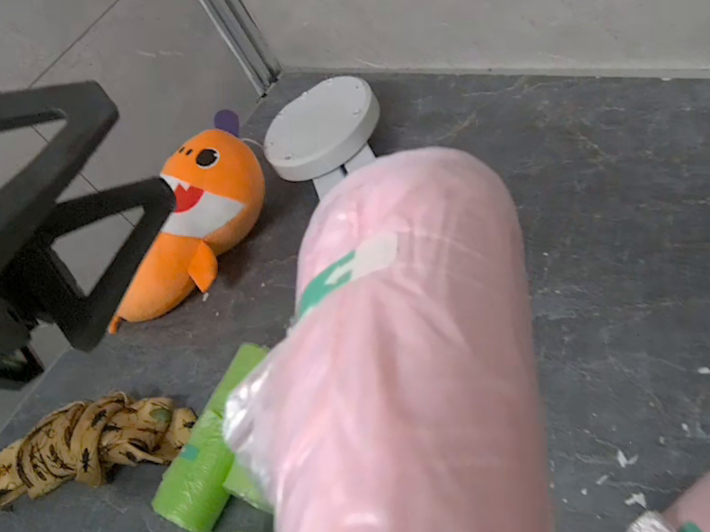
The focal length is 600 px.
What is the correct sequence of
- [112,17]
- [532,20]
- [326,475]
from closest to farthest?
[326,475] → [532,20] → [112,17]

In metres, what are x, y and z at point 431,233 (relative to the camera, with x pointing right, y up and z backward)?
(0.015, 0.006, -0.114)

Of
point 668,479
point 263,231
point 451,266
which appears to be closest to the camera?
point 451,266

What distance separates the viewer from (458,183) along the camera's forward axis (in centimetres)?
12.1

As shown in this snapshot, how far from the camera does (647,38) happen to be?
1.736 feet

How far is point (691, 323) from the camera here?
37.6cm

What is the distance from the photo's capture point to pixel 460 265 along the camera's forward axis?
108 mm

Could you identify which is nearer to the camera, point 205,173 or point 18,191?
point 18,191

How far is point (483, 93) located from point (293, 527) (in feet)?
1.927

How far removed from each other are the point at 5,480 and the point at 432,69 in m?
0.571

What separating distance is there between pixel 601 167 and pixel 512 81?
0.164 meters

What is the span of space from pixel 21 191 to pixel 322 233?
0.125 m

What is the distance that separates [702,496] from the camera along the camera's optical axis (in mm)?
283

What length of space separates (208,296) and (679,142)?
46.1 cm

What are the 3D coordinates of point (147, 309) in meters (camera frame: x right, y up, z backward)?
(-0.202, -0.041, -0.636)

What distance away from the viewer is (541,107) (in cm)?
56.6

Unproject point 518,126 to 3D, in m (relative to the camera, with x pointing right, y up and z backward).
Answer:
(0.159, 0.125, -0.565)

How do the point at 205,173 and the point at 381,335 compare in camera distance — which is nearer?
the point at 381,335

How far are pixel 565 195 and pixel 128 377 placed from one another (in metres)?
0.443

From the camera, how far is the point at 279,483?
96 mm

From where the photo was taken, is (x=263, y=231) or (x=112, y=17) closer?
(x=263, y=231)

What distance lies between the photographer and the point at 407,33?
2.304ft

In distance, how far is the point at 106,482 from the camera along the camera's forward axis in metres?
0.550
